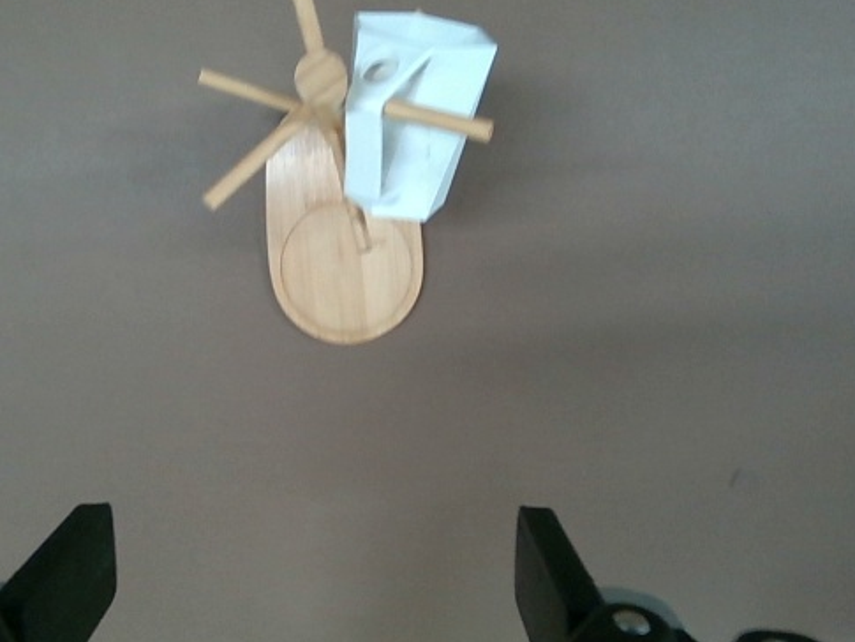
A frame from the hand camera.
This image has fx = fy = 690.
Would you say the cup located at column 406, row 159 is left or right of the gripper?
Right
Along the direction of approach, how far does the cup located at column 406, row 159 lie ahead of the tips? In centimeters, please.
22.1 centimeters
